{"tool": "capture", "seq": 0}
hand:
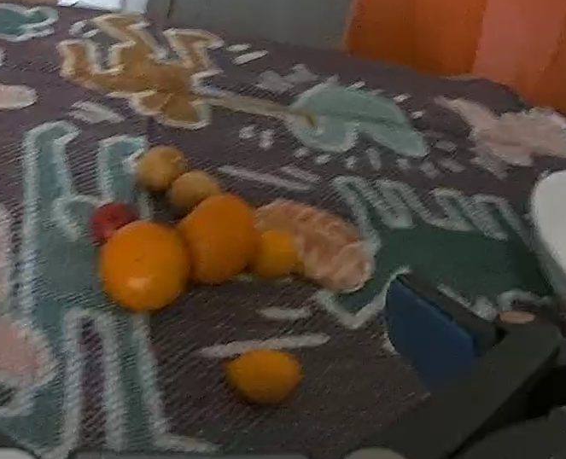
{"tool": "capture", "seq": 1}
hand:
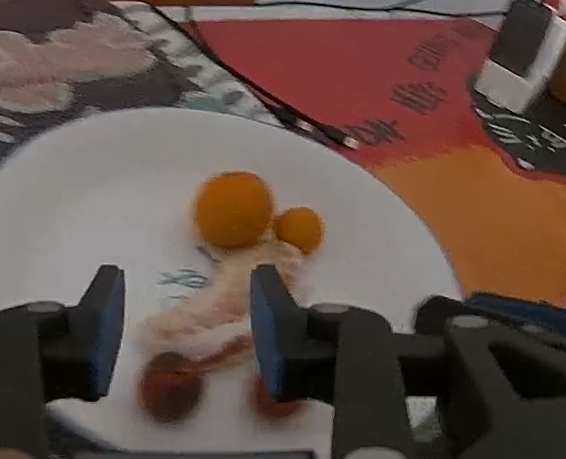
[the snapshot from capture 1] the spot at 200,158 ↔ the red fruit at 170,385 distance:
13.9 cm
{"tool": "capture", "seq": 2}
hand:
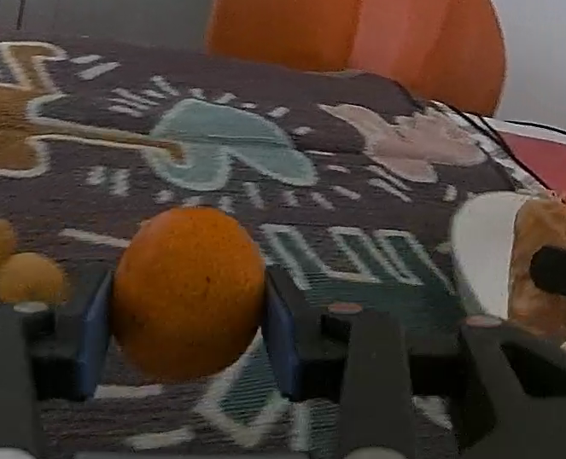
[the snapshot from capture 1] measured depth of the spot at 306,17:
61.8 cm
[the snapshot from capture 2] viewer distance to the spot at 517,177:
52.6 cm
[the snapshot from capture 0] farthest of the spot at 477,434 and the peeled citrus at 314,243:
the peeled citrus at 314,243
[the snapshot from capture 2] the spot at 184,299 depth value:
12.4 cm
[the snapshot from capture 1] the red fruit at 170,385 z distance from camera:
21.7 cm
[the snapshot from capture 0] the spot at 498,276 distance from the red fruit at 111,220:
23.2 cm
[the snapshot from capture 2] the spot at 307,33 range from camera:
79.9 cm
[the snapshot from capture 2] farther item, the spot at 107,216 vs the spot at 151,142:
the spot at 151,142
